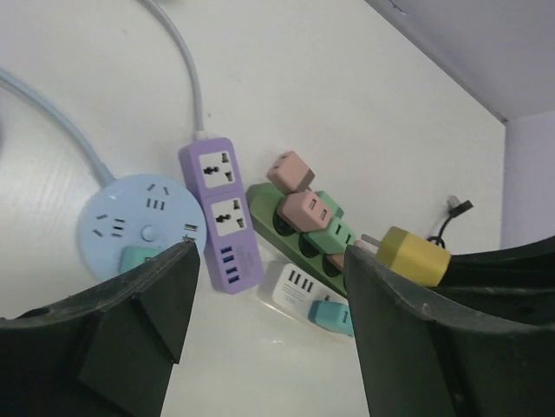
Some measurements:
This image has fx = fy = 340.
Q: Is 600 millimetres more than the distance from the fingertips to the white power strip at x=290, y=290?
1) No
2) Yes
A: 2) Yes
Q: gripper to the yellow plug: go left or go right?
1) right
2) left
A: 1) right
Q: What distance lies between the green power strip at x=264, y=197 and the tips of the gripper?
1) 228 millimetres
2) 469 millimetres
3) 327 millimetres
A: 1) 228 millimetres
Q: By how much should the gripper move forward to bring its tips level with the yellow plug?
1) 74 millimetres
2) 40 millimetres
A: 2) 40 millimetres
